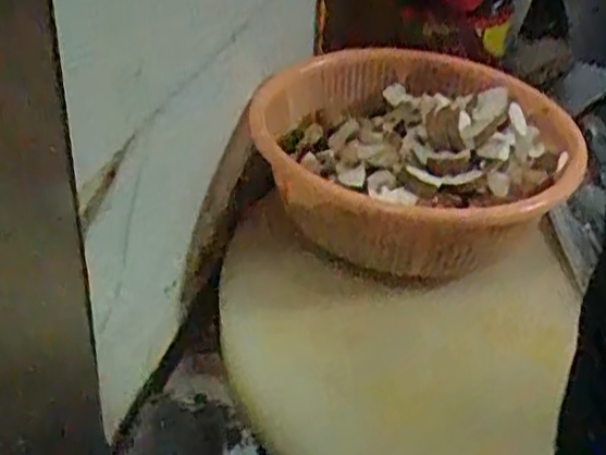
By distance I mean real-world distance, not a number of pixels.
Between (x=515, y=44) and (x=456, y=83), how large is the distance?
0.15 meters

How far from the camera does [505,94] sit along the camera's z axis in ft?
1.94

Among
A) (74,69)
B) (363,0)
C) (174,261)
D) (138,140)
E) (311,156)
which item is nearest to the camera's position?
(74,69)

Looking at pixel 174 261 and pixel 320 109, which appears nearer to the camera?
pixel 174 261

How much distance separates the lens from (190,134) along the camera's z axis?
0.52 metres

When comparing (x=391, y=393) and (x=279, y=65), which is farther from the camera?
(x=279, y=65)

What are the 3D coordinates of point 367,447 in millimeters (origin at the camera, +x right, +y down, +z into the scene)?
(43, 149, 555)

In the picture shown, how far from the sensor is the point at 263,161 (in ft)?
2.11

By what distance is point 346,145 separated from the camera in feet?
1.97

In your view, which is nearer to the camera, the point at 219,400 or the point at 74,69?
the point at 74,69

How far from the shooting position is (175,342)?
0.58 metres

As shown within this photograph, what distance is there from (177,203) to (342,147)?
0.460 feet

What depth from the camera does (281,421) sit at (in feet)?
1.81

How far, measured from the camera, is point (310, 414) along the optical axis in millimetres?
556

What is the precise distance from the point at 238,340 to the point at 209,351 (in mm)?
47

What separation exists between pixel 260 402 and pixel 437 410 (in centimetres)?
12.3

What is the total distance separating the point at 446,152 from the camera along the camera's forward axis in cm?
57.3

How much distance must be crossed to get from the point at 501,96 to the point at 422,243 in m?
0.13

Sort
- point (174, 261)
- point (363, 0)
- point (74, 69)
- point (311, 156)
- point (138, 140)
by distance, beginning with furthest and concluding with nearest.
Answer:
point (363, 0) > point (311, 156) > point (174, 261) > point (138, 140) > point (74, 69)

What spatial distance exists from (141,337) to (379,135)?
22.0 centimetres

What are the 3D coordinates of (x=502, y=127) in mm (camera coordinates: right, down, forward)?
(138, -69, 570)

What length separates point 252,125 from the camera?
2.007 ft

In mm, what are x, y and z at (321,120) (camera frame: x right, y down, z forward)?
(15, -86, 660)
